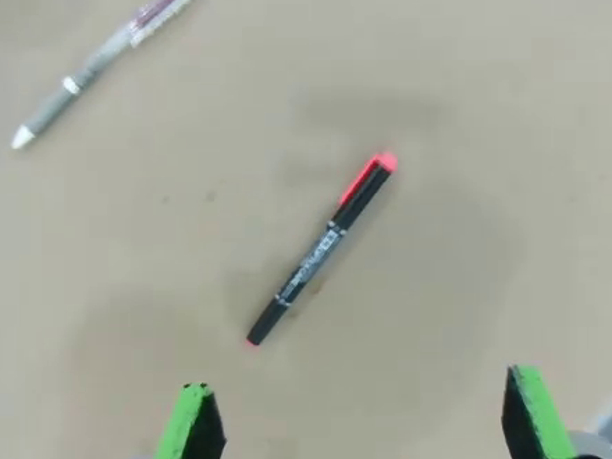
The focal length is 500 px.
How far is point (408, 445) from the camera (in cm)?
32.3
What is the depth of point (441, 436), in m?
0.323
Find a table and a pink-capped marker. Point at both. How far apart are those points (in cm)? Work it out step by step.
Table: at (536, 95), depth ≈ 27.3 cm
Pink-capped marker: at (323, 249), depth ≈ 27.7 cm
Gap across the image ≈ 15.5 cm
Depth gap = 27.7 - 27.3 = 0.4 cm
Distance = √(gap across the image² + depth gap²) = √(15.5² + 0.4²) = 15.5 cm
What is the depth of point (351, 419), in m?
0.314
